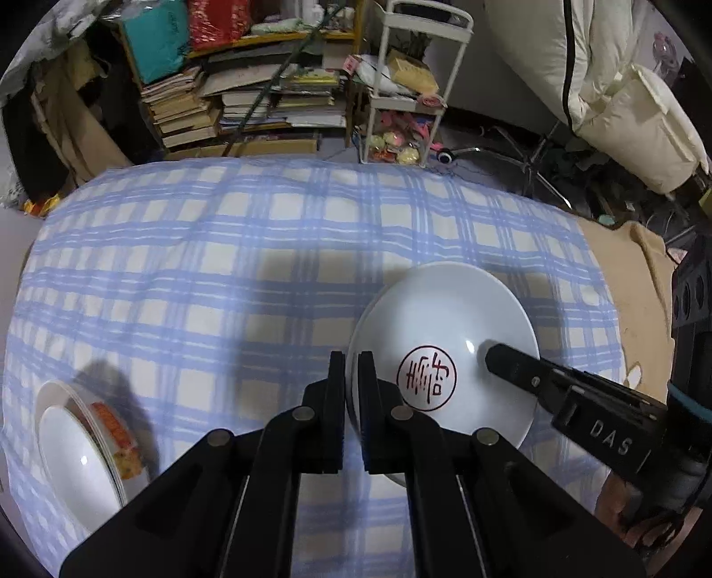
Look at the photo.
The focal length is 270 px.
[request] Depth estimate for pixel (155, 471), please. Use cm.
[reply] 13.8
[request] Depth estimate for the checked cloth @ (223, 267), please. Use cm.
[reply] 21.0
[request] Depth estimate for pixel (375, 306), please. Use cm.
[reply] 13.0
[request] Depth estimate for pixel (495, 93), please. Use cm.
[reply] 84.1
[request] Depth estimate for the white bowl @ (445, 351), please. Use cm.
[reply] 16.2
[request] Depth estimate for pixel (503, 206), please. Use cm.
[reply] 27.8
